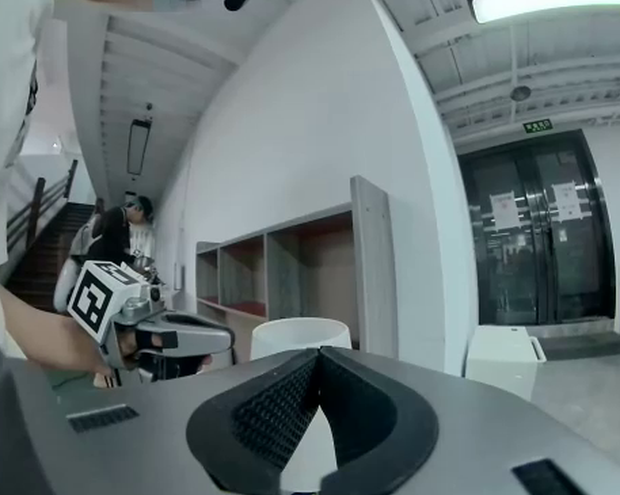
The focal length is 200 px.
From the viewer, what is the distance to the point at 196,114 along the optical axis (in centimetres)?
186.0

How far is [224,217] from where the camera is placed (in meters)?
1.028

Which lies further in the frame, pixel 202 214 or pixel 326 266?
pixel 202 214

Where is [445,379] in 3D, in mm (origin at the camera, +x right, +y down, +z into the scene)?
(51, 51, 61)

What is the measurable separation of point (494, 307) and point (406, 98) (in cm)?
226.6

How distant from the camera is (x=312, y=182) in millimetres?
589

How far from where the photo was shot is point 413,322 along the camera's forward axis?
1.204 feet

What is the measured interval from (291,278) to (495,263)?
2224 mm

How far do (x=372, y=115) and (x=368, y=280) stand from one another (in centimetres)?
42.2

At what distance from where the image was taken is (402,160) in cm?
40.2

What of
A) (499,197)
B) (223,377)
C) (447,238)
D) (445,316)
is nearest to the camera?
(223,377)

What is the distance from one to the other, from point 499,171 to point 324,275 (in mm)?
2387

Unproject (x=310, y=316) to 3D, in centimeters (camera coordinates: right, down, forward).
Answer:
(-0.1, 20.0, 57.5)

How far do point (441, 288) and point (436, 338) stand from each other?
3.92 inches

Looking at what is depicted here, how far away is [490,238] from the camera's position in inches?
65.87

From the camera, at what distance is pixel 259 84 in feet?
3.081

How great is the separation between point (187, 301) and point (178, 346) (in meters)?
1.586

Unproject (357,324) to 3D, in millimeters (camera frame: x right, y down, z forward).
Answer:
(112, 187, 466)

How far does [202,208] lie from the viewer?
132.0 cm

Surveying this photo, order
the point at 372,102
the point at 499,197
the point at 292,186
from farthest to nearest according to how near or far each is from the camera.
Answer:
the point at 499,197, the point at 292,186, the point at 372,102

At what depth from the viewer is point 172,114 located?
70.59 inches

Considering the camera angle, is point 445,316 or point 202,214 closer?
point 445,316

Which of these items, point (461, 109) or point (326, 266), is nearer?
point (326, 266)
